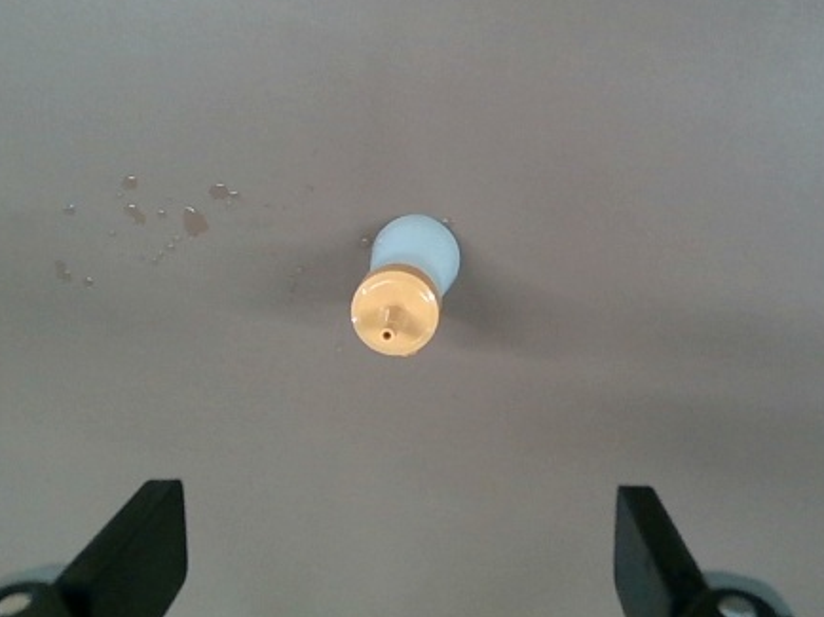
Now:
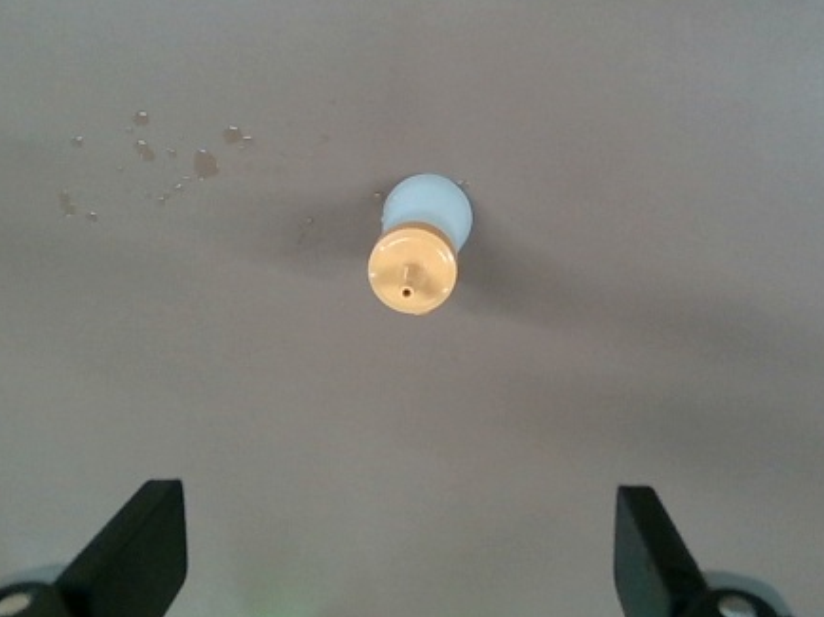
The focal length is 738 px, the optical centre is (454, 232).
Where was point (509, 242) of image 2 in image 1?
[499, 276]
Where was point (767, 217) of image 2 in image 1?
[755, 231]
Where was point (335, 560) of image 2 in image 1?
[351, 611]
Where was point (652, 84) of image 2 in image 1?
[626, 109]
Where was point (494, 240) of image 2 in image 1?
[483, 275]
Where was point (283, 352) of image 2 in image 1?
[284, 402]
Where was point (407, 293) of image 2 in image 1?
[387, 335]
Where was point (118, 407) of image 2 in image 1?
[125, 469]
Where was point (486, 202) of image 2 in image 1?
[473, 238]
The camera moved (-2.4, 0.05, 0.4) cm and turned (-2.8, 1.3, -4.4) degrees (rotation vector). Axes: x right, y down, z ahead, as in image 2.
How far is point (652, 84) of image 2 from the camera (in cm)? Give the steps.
Match in image 1: (626, 109)
Lens distortion: small
Corrected for the turn = (626, 109) rotated by (2.8, -1.3, 4.4) degrees = (620, 85)
Shift in x = 620 - 652 = -32 px
Pixels from centre = 620 - 454 = 166 px
Depth = (focal length * move right - pixels from centre * move ahead) / shift = (738 * (-2.4) - 166 * 0.4) / (-32) = (-1771.2 - 66.4) / (-32) = -1837.6 / (-32) = 57.4 cm
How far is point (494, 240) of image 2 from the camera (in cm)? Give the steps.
Match in image 1: (483, 275)
Lens distortion: small
Corrected for the turn = (483, 275) rotated by (2.8, -1.3, 4.4) degrees = (464, 240)
Shift in x = 464 - 494 = -30 px
Pixels from centre = 464 - 454 = 10 px
Depth = (focal length * move right - pixels from centre * move ahead) / shift = (738 * (-2.4) - 10 * 0.4) / (-30) = (-1771.2 - 4) / (-30) = -1775.2 / (-30) = 59.2 cm
